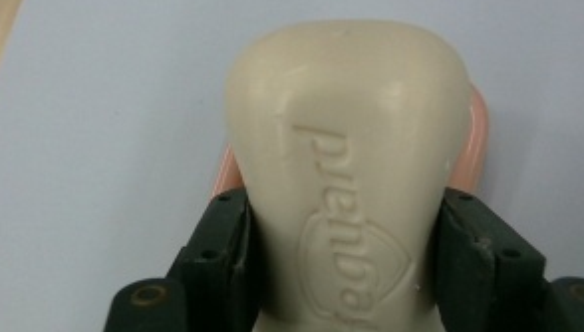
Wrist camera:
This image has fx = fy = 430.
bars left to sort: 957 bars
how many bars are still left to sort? there are 957 bars left to sort.
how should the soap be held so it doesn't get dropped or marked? grip it evenly on both sides with gentle but steady pressure, since it can be slippery and dents easily.
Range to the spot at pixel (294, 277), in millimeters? Approximately 79 millimetres
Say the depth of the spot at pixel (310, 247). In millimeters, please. Approximately 77 millimetres
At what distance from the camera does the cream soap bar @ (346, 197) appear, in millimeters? Approximately 75 millimetres
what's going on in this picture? a black gripper is holding a cream bar of soap with raised lettering, with something pinkish-orange behind it on a pale surface.
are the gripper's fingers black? yes, the fingers are black.
